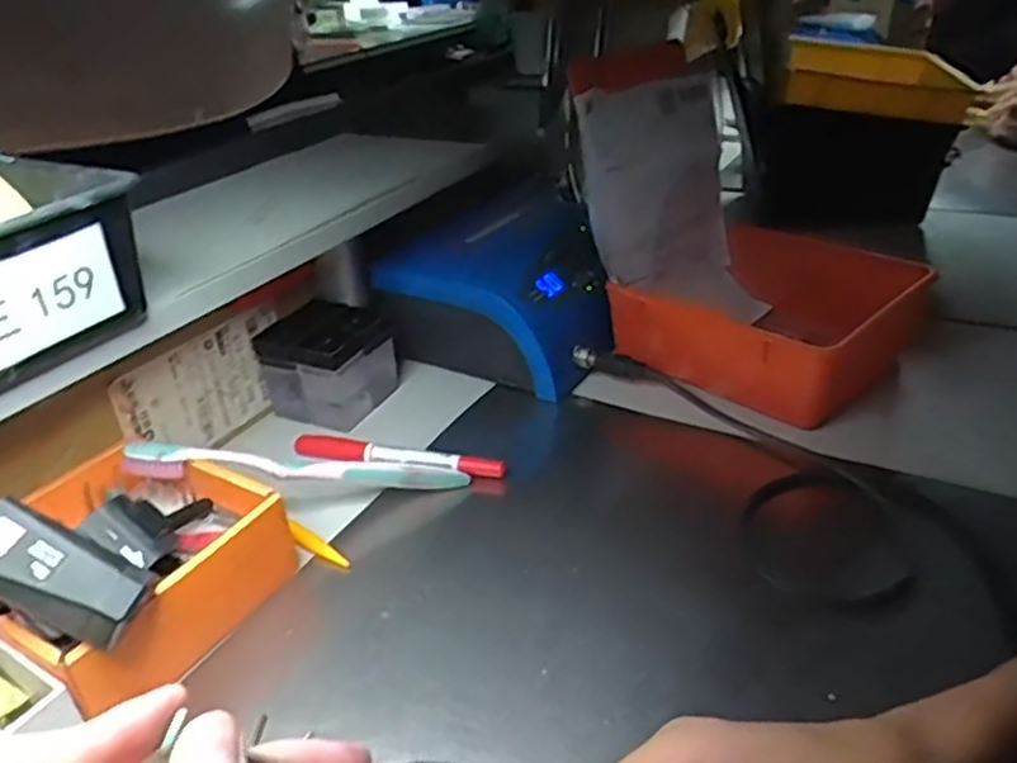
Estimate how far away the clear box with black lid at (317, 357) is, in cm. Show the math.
Edge pixels: (258, 362), (398, 362)
True size across the line of sight: about 9.7 cm
Apparent size = 398 - 258 = 140 px
Focal length: about 770 px
Distance from the camera = focal length * true size / apparent size = 770 * 9.7 / 140 = 53.3 cm
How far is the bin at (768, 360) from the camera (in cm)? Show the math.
Edge pixels: (608, 282), (899, 355)
True size across the line of sight: about 21.1 cm
Apparent size = sqrt((899 - 608)^2 + (355 - 282)^2) = 300 px
Distance from the camera = focal length * true size / apparent size = 770 * 21.1 / 300 = 54.2 cm
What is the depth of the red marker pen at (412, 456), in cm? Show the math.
Edge pixels: (294, 442), (507, 469)
True size across the line of sight: about 13.2 cm
Apparent size = sqrt((507 - 294)^2 + (469 - 442)^2) = 215 px
Distance from the camera = focal length * true size / apparent size = 770 * 13.2 / 215 = 47.3 cm
